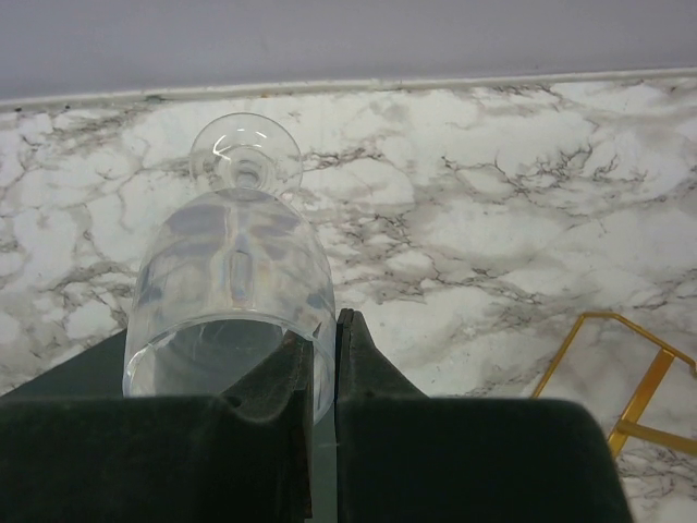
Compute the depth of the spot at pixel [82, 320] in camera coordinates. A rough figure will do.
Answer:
457 mm.
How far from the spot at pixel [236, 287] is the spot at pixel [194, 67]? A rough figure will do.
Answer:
443 mm.
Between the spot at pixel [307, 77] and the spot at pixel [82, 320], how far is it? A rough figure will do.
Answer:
362 mm.
